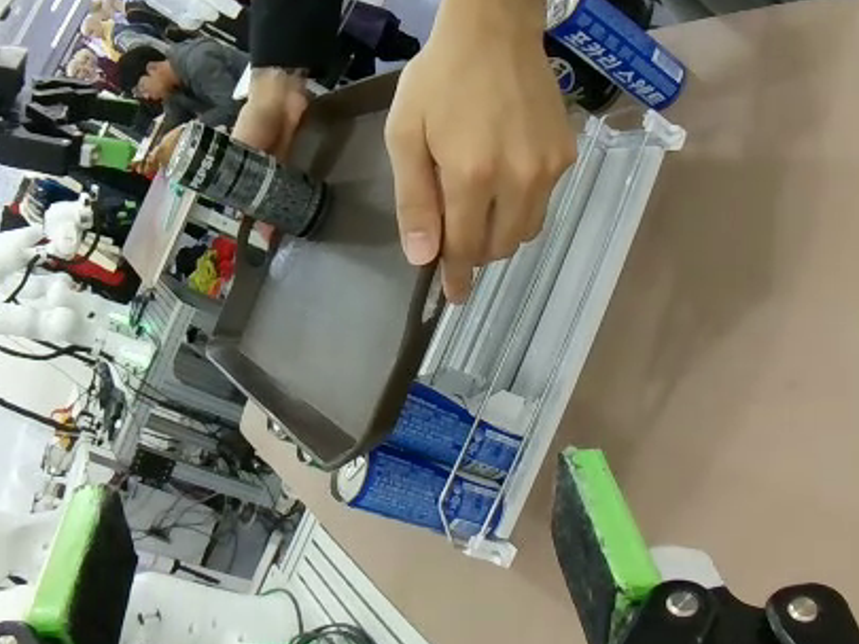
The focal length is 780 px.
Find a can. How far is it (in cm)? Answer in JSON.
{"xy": [244, 179], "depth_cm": 64.9}
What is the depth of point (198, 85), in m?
2.83
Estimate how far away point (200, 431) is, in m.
2.79
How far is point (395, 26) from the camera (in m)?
3.35
